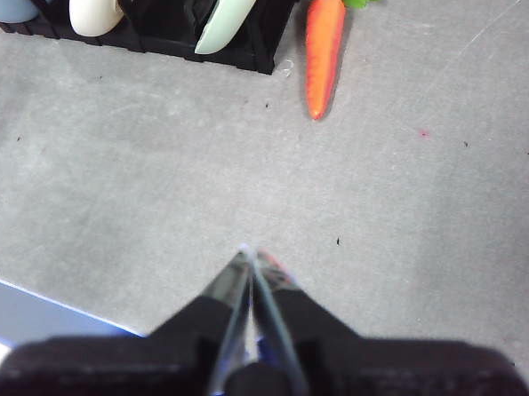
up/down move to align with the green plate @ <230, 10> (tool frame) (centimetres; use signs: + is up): 8.5
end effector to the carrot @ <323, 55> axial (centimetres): 31.1
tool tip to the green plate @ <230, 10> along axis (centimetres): 26.0
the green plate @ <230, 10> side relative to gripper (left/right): left
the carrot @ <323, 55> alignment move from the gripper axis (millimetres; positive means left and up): -73, 45
